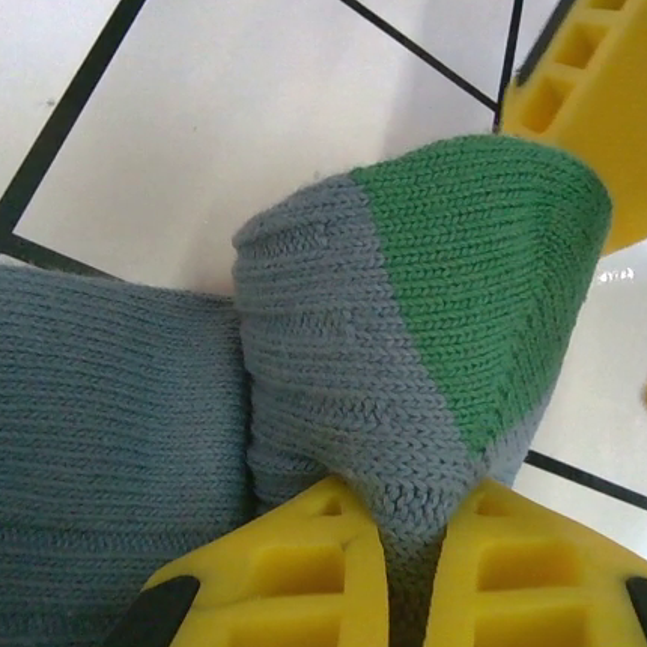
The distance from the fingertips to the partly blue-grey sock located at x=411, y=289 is 0.038 metres.
